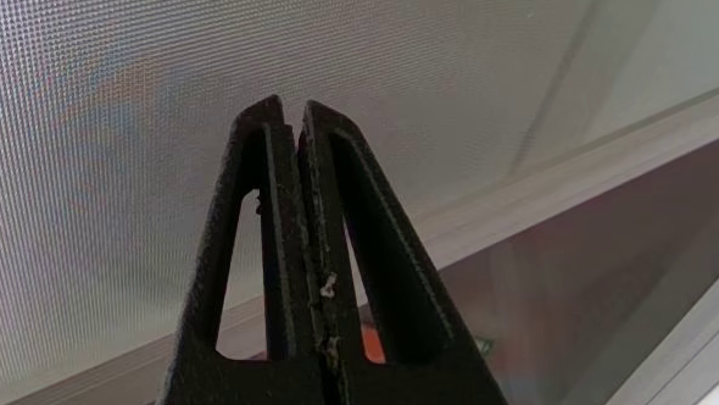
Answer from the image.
In this image, the depth of pixel x=663, y=369 is roughly 76 cm.
In this image, the depth of pixel x=547, y=329 is roughly 73 cm.
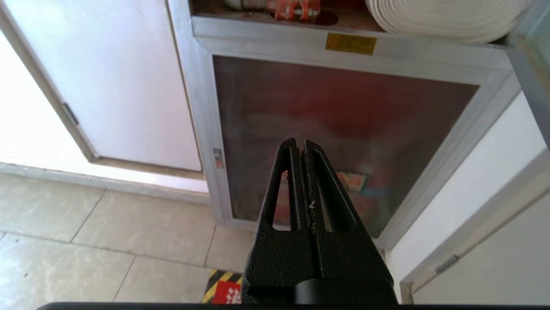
In this image, the depth of the yellow-black striped mat near x=223, y=286 is roughly 112 cm.
In this image, the depth of pixel x=337, y=78 is roughly 60 cm.
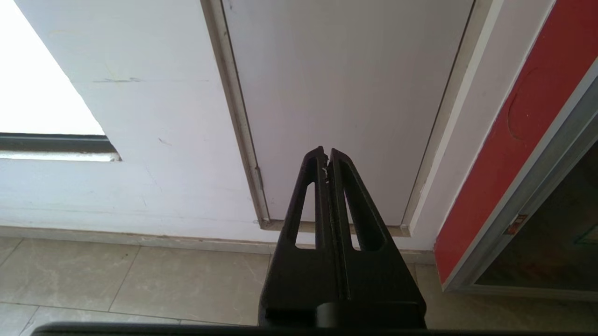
In this image, the depth of the white panel door near x=345, y=93 is roughly 76 cm.
In this image, the depth of pixel x=24, y=273 is roughly 131 cm.
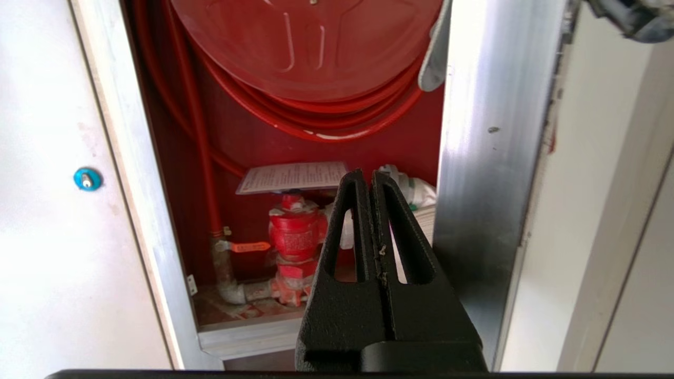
In this image, the depth of pixel x=191, y=68 is roughly 57 cm.
In this image, the depth of the card near x=292, y=177 is roughly 64 cm.
